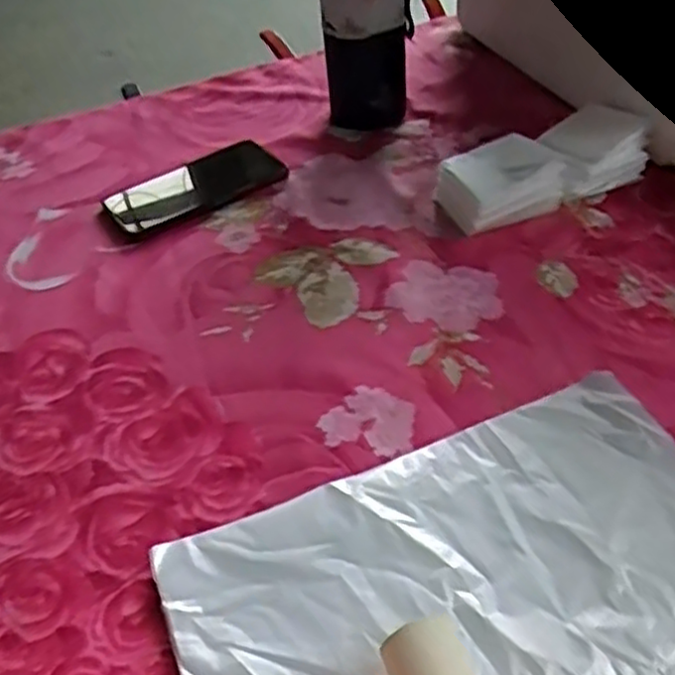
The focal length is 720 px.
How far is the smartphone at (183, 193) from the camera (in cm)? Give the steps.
Edge pixels: (113, 222), (274, 156)
Physical size across the line of sight ≈ 16.2 cm
Size in the image = √((274 - 113)² + (222 - 156)²) = 174 px
Distance from the camera = focal length · physical size / size in the image = 720 · 16.2 / 174 = 67.0 cm
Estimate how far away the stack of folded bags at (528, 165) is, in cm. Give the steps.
Edge pixels: (437, 202), (647, 124)
Physical size across the line of sight ≈ 19.1 cm
Size in the image = √((647 - 437)² + (202 - 124)²) = 224 px
Distance from the camera = focal length · physical size / size in the image = 720 · 19.1 / 224 = 61.4 cm
